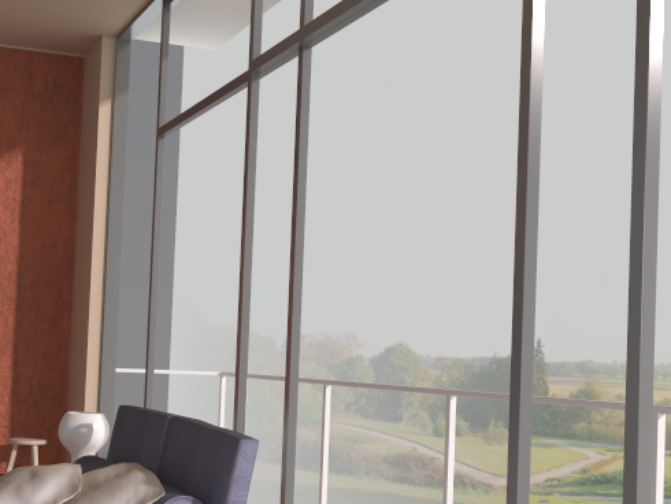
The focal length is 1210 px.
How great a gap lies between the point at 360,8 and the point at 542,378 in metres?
19.9

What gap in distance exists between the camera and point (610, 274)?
23210 millimetres

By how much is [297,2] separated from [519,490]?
23435mm

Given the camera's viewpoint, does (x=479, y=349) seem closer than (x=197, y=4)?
No

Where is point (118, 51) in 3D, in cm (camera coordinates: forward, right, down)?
(764, -136, -125)

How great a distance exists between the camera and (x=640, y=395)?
102 inches

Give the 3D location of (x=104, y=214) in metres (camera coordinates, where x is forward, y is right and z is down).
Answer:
(7.56, -1.44, -0.23)

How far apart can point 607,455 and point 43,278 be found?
55.5ft

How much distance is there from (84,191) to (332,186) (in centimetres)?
1722

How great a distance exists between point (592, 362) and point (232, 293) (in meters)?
7.52

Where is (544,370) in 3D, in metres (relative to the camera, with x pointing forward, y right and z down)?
(23.39, 4.03, 2.29)

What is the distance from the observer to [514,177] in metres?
23.9

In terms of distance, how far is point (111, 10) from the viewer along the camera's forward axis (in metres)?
7.09

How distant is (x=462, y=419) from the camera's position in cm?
2375

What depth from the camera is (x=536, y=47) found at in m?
3.05

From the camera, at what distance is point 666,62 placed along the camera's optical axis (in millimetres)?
23296

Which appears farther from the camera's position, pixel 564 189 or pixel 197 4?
pixel 564 189

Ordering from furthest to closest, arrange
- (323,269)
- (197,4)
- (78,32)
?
(323,269)
(78,32)
(197,4)

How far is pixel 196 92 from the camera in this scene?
26096 mm

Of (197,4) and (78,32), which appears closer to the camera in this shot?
(197,4)

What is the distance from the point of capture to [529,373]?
117 inches

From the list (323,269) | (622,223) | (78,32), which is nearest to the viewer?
(78,32)

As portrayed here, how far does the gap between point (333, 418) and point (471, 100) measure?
273 inches
